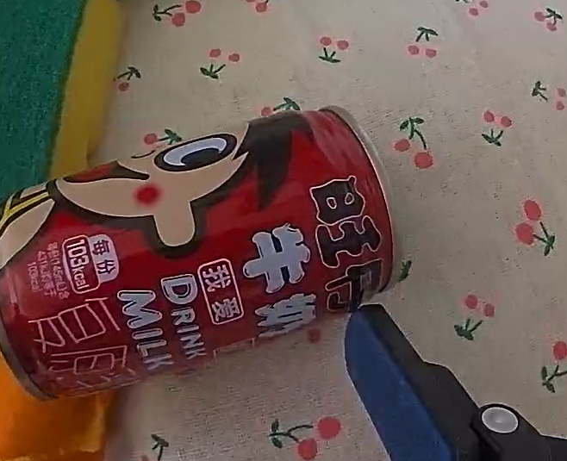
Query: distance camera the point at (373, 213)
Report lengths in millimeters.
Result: It's 118 millimeters away.
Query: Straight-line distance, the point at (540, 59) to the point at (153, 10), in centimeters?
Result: That's roughly 14.6 centimeters.
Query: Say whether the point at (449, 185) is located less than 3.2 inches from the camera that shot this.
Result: No.
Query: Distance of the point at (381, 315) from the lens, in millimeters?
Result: 111 millimeters or so.
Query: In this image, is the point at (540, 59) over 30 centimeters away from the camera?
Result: No.
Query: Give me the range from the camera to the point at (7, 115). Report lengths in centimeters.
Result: It's about 14.2 centimeters away.
